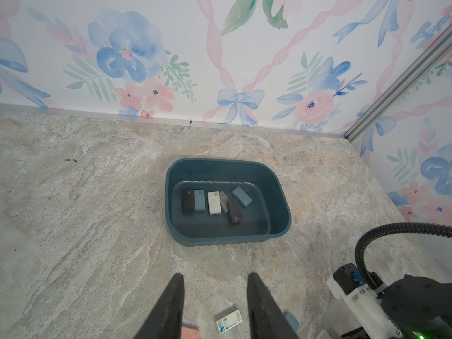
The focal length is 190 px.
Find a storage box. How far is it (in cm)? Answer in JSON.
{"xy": [228, 239], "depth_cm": 31.6}
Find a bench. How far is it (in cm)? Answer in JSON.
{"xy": [67, 219], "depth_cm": 33.1}
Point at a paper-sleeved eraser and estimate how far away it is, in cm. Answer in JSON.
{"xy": [228, 321], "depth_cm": 30.0}
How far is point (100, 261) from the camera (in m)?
0.310
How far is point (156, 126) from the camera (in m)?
0.509
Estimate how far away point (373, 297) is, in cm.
24.5
